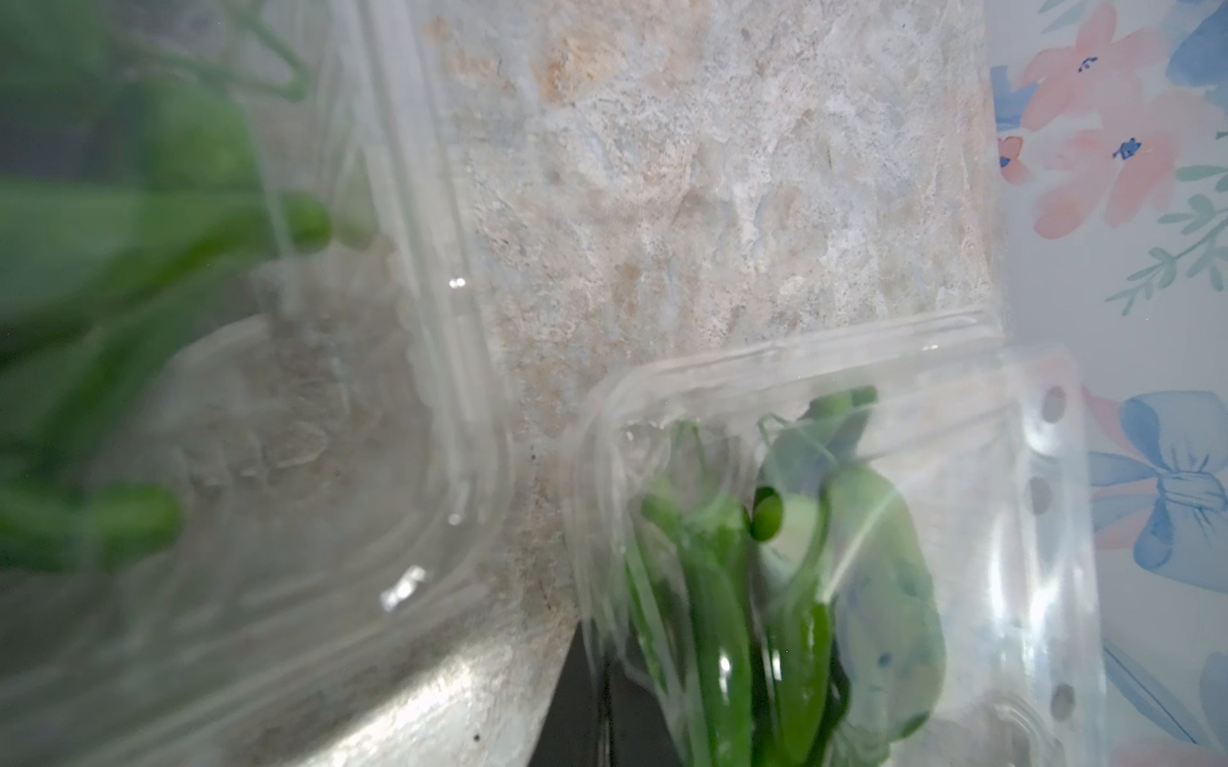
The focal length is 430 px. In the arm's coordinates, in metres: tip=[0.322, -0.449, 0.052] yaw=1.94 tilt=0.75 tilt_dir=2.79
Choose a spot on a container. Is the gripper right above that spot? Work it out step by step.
Container: at (317, 424)
Going straight down, the gripper lands at: (546, 588)
Gap right in the image ≈ -0.056 m
Gap up in the image ≈ 0.043 m
Image right, in the arm's axes = (cos(yaw), sin(yaw)) = (cos(1.94), sin(1.94)) = (-0.361, 0.933)
Image up, in the arm's axes = (-sin(yaw), cos(yaw)) = (-0.933, -0.361)
Move = gap right × image right + gap up × image up = -0.056 × (-0.361, 0.933) + 0.043 × (-0.933, -0.361) = (-0.020, -0.068) m
Target = tip + move = (0.322, -0.449) + (-0.020, -0.068) = (0.302, -0.517) m
Distance to move = √((-0.020)² + (-0.068)²) = 0.071 m
Lined up (within 0.02 m)? 0.071 ≥ 0.02, so no
